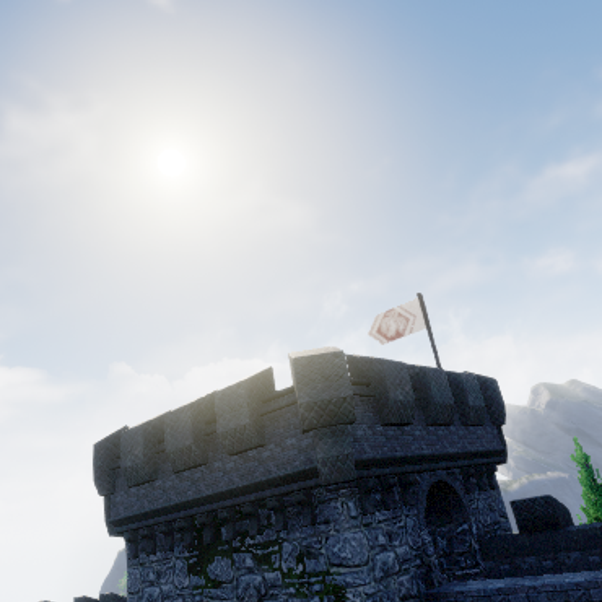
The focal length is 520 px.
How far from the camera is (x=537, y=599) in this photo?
12.2 metres

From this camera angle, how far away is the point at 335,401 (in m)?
13.2

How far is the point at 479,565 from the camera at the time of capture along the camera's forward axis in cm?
1670

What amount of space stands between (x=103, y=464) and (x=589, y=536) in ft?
52.1

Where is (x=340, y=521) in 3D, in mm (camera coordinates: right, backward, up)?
(993, -13019, -5432)

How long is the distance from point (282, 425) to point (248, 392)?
4.37ft

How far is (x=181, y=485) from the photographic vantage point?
16457 millimetres

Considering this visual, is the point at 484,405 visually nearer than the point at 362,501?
No

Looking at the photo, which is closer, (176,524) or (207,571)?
(207,571)

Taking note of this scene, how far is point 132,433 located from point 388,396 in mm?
8886

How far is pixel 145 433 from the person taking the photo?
17554 mm

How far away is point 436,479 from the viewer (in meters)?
16.5

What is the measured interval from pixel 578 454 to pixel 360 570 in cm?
1382

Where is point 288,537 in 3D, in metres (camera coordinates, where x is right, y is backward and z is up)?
(-0.30, -13.90, -6.20)

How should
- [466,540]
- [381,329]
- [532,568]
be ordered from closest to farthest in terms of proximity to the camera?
[532,568]
[466,540]
[381,329]

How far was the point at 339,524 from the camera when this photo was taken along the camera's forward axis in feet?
42.7

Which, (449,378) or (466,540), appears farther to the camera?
(449,378)

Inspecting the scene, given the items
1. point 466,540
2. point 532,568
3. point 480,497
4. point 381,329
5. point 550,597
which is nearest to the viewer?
point 550,597

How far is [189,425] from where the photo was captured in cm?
1591

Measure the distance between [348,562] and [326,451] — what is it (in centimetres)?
258

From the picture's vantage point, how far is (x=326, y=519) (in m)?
13.2

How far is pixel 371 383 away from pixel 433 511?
607 cm

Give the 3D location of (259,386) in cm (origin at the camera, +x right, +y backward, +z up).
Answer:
(-117, -1502, -247)
